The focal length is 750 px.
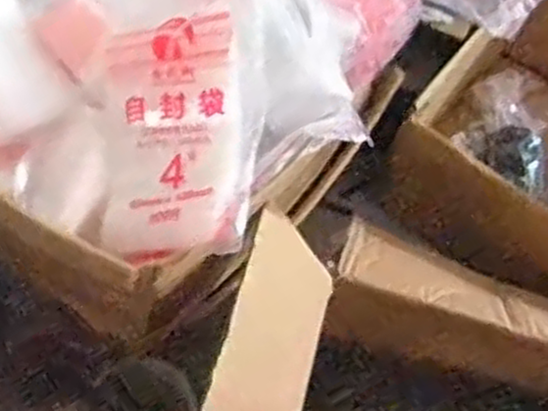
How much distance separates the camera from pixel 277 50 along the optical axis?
19.33 inches

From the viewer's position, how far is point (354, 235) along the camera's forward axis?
62.7 cm

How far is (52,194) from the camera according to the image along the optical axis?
48.9 cm

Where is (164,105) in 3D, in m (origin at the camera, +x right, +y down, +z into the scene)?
(-0.071, -0.061, 0.478)

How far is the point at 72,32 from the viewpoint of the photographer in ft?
1.748

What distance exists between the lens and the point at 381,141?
0.685 metres

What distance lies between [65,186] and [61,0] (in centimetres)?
14.0

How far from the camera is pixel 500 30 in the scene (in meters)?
0.679

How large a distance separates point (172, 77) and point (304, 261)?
154mm

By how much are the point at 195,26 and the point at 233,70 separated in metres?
0.035

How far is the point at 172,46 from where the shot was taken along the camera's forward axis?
476 millimetres

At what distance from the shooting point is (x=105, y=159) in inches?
19.48

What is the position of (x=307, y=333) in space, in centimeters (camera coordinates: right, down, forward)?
(2.1, 9.2, 54.1)

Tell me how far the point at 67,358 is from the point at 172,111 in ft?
0.597

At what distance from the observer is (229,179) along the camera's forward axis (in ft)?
1.511

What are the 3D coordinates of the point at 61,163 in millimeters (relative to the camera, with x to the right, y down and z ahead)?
(-143, -28, 493)
